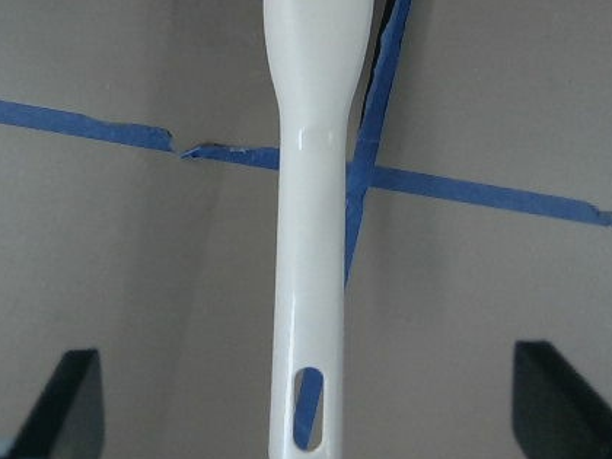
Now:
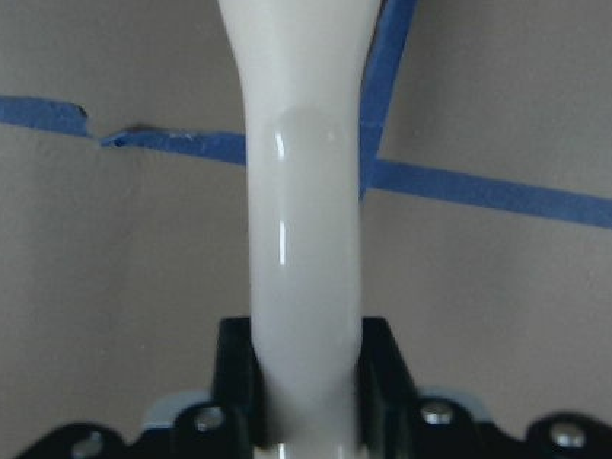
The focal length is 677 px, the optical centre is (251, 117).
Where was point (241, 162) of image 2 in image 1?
[276, 167]
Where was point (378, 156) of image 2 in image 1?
[375, 163]
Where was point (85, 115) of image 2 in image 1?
[170, 136]
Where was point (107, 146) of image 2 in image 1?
[185, 158]
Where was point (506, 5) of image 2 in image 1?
[459, 58]
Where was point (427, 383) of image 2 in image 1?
[416, 337]
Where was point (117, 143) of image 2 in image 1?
[193, 155]
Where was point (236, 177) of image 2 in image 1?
[272, 178]
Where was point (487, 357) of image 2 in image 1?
[459, 315]
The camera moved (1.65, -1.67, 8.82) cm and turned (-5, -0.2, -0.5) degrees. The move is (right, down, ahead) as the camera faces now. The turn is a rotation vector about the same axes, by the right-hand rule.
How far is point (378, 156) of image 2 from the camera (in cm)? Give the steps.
In image 1: (375, 163)
Lens distortion: small
Without the rotation = (375, 163) rotated by (5, 0.2, 0.5) degrees = (377, 105)
Disparity in y = 105 - 156 = -51 px
Pixels from centre = 105 - 117 = -12 px
Depth = (focal length * move down - pixels from centre * move ahead) / disparity = (677 * (-1.67) - (-12) * 8.82) / (-51) = (-1130.59 - (-105.84)) / (-51) = -1024.75 / (-51) = 20.1 cm
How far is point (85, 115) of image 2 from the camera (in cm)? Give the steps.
In image 1: (170, 136)
Lens distortion: small
Without the rotation = (170, 136) rotated by (5, 0.2, 0.5) degrees = (172, 76)
Disparity in x = 172 - 85 = 87 px
Pixels from centre = 172 - 251 = -79 px
Depth = (focal length * move right - pixels from centre * move ahead) / disparity = (677 * 1.65 - (-79) * 8.82) / 87 = (1117.05 - (-696.78)) / 87 = 1813.83 / 87 = 20.8 cm
